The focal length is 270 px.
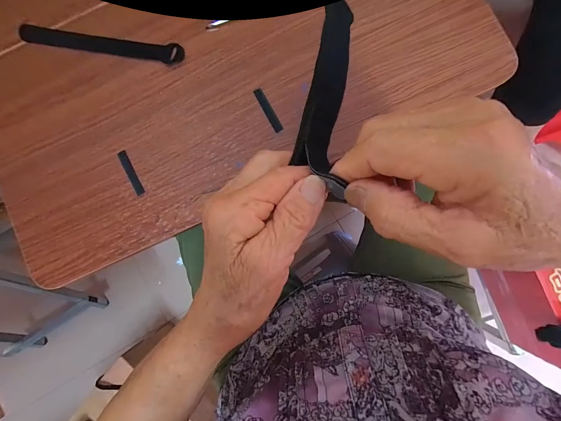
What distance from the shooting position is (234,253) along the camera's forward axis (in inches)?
5.10

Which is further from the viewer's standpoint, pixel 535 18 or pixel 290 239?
pixel 535 18

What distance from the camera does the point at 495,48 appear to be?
288 millimetres

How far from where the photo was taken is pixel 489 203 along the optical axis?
100mm

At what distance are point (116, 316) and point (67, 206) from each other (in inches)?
35.39

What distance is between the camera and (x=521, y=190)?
0.10 meters

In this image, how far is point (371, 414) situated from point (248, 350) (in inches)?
7.34

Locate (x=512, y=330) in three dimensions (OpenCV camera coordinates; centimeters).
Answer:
(47.4, 24.5, 54.4)

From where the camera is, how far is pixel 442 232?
0.367 feet

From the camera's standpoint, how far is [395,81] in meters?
0.29

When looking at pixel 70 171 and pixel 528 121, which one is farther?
pixel 528 121

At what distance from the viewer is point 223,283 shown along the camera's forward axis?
135 millimetres

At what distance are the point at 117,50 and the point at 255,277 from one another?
1.141 feet

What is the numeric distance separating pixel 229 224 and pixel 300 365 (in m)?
0.16

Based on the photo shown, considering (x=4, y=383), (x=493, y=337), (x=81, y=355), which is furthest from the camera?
(x=81, y=355)

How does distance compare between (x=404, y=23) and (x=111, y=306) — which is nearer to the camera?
(x=404, y=23)

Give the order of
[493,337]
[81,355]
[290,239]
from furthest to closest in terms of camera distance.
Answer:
1. [81,355]
2. [493,337]
3. [290,239]

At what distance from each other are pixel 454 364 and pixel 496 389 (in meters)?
0.03

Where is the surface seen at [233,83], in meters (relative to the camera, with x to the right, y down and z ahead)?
(-0.053, -0.145, 0.305)

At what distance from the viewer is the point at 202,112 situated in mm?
306

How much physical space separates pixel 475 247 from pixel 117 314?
1.20 metres

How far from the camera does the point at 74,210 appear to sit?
11.87 inches

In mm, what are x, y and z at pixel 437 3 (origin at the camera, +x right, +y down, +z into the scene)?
(170, -224, 289)
